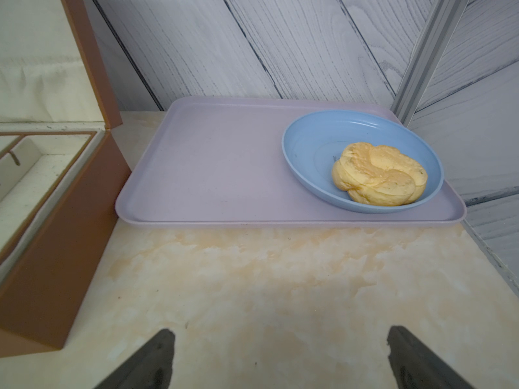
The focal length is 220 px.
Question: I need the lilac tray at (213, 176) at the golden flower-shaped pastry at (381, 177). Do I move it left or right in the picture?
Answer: Right

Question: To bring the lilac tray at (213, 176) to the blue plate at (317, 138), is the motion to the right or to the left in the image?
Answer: Right

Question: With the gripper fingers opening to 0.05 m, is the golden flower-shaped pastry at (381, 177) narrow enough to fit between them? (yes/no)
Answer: No

